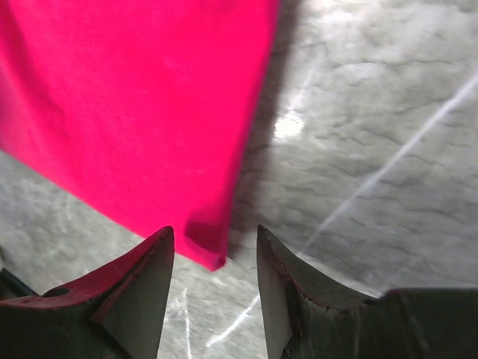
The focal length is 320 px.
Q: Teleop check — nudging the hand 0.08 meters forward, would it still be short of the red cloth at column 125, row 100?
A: No
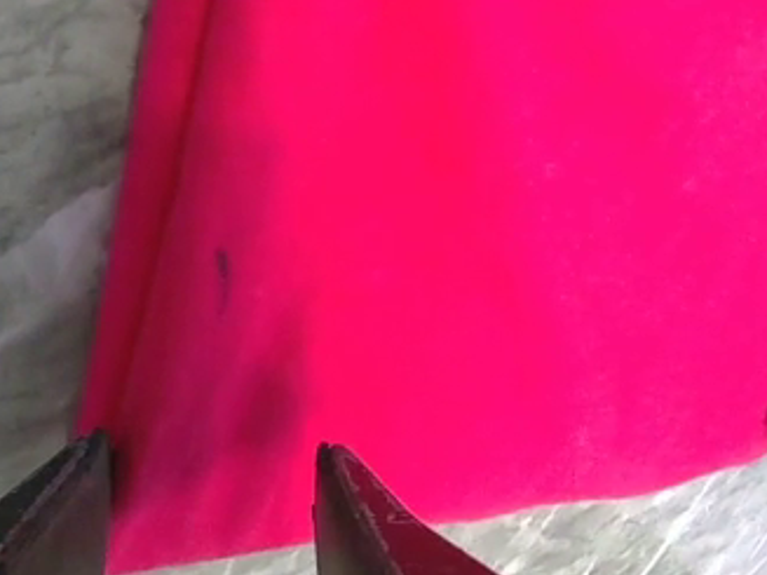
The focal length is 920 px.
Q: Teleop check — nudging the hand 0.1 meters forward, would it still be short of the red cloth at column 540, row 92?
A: No
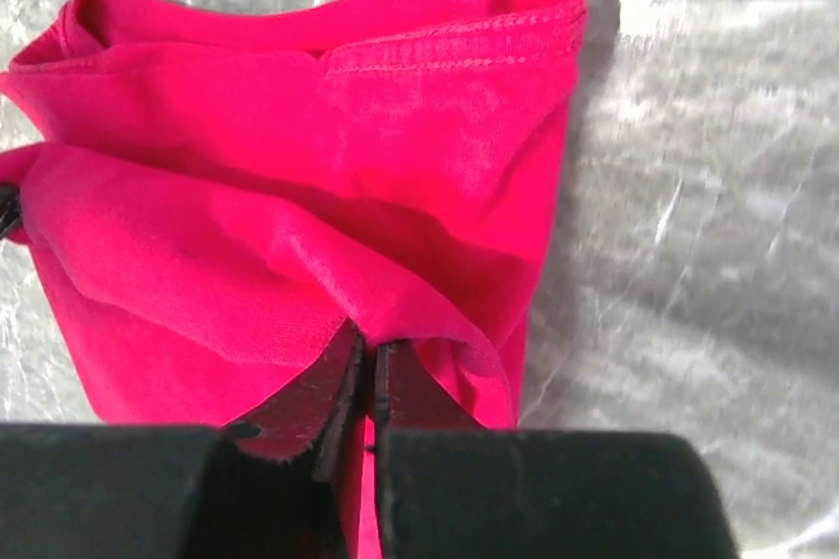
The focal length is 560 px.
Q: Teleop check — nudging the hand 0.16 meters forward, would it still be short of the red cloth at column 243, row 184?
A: No
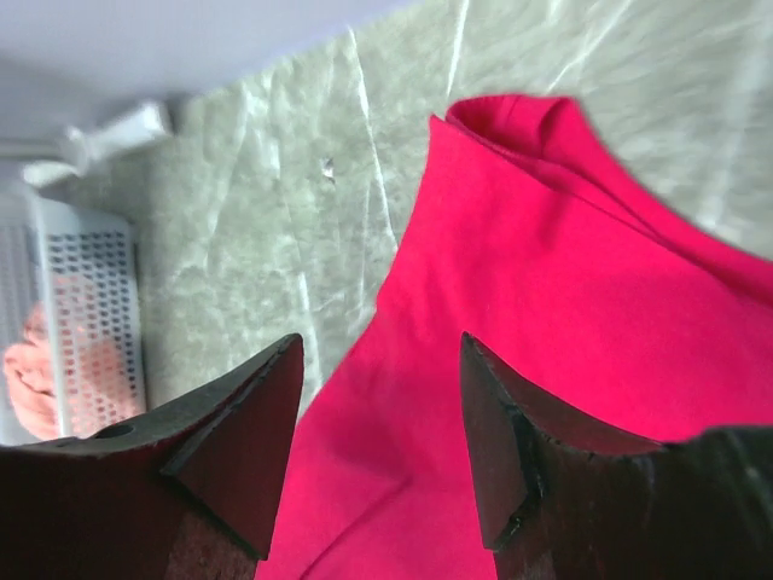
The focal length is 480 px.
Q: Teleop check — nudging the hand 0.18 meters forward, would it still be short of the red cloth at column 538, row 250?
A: No
